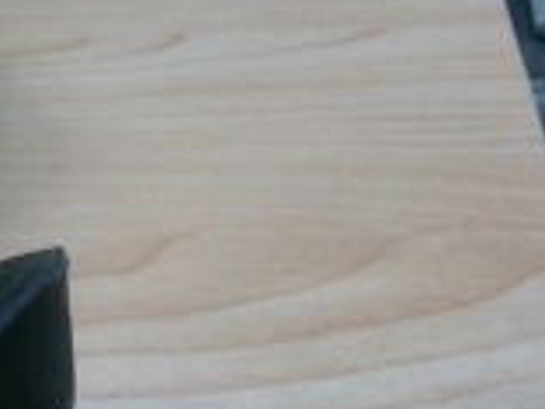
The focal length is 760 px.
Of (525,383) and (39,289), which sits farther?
(525,383)

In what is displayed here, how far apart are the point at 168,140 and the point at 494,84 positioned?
0.096m

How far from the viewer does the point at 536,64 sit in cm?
135.0

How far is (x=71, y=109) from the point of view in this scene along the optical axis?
0.750 ft

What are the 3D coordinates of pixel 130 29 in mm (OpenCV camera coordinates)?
(-49, -60, 265)

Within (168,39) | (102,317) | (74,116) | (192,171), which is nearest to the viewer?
(102,317)

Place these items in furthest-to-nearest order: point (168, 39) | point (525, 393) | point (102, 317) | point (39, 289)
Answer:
point (168, 39) → point (102, 317) → point (525, 393) → point (39, 289)

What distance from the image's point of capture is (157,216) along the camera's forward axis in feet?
0.619

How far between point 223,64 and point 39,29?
7.4cm

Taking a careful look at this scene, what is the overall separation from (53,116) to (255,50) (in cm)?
6.7

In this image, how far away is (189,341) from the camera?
0.157 metres

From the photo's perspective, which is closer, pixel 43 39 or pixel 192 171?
pixel 192 171

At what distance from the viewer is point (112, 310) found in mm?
165

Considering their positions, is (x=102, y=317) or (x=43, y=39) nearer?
(x=102, y=317)

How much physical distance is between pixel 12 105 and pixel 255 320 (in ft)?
0.390

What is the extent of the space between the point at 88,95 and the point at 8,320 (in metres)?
0.166

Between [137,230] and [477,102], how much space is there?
0.102 metres

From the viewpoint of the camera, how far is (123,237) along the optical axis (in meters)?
0.184

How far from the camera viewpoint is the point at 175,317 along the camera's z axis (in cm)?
16.3

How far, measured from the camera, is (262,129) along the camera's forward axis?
213 millimetres

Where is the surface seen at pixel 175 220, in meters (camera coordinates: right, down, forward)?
(-0.024, 0.004, 0.187)

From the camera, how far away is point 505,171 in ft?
0.629

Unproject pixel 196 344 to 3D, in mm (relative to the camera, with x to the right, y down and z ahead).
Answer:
(-16, 29, 156)
